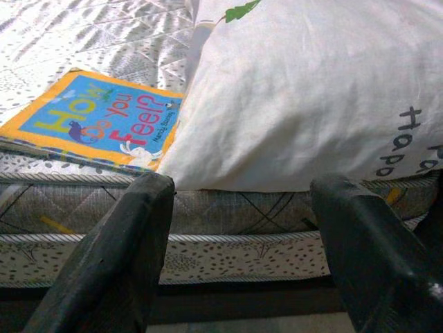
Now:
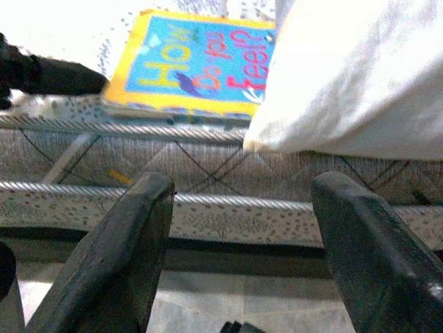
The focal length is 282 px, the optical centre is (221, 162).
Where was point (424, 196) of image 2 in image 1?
[312, 223]
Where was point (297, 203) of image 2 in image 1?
[213, 236]
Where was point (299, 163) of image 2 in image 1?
[208, 200]
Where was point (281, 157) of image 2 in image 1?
[192, 196]
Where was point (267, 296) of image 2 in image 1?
out of view
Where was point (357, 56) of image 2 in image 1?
[228, 118]
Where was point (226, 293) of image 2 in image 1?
out of view
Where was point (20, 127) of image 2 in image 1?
out of view
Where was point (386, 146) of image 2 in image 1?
[264, 182]
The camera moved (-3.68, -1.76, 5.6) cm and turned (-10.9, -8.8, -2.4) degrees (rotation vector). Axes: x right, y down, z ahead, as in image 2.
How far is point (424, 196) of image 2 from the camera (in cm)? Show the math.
Match in image 1: (312, 223)
Lens distortion: small
Corrected for the turn = (312, 223) rotated by (10.9, 8.8, 2.4) degrees = (358, 175)
Parallax in x = 358 - 424 = -66 px
Pixels from centre = 358 - 221 = 137 px
Depth = (focal length * move right - pixels from centre * move ahead) / parallax = (282 * (-3.68) - 137 * 5.6) / (-66) = (-1037.76 - 767.2) / (-66) = -1804.96 / (-66) = 27.3 cm
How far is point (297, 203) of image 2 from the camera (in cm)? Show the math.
Match in image 1: (213, 236)
Lens distortion: small
Corrected for the turn = (213, 236) rotated by (10.9, 8.8, 2.4) degrees = (254, 181)
Parallax in x = 254 - 297 = -43 px
Pixels from centre = 254 - 221 = 33 px
Depth = (focal length * move right - pixels from centre * move ahead) / parallax = (282 * (-3.68) - 33 * 5.6) / (-43) = (-1037.76 - 184.8) / (-43) = -1222.56 / (-43) = 28.4 cm
